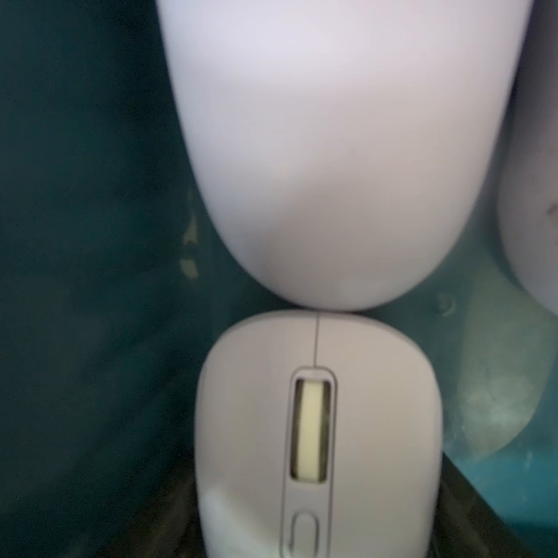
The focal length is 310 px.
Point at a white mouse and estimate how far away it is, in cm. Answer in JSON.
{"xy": [304, 442], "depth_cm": 6.6}
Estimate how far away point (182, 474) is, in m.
0.077
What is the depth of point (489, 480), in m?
0.094
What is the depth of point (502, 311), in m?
0.080
